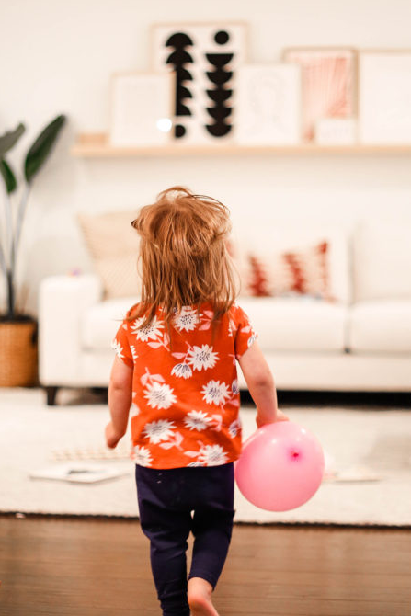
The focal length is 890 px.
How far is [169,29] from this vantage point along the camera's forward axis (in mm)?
4664

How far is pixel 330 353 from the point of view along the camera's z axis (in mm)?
3801

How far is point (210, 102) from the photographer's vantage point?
4626mm

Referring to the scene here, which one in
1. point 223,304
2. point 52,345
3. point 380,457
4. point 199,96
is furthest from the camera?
point 199,96

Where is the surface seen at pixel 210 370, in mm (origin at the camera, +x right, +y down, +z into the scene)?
(8, 108, 1548)

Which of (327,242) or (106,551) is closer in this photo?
(106,551)

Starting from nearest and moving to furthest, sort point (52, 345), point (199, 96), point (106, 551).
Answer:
point (106, 551), point (52, 345), point (199, 96)

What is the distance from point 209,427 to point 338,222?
3282mm

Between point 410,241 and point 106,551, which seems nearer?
point 106,551

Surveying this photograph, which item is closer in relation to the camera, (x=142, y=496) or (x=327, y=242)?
(x=142, y=496)

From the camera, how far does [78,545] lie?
6.78 feet

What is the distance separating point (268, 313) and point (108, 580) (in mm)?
2058

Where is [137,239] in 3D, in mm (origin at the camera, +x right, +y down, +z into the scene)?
(-332, -335, 4324)

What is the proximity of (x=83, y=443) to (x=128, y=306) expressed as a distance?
0.91 metres

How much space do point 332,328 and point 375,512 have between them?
4.96 ft

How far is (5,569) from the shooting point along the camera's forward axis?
189 cm

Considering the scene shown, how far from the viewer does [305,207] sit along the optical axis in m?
4.70

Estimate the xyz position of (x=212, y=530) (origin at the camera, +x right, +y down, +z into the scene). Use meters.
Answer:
(0.01, 0.40, 1.60)

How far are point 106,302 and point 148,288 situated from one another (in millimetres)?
2658

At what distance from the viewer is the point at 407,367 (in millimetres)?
3751

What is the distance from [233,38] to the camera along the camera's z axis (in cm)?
464

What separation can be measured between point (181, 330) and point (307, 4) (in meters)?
3.55

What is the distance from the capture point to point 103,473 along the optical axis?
266 cm
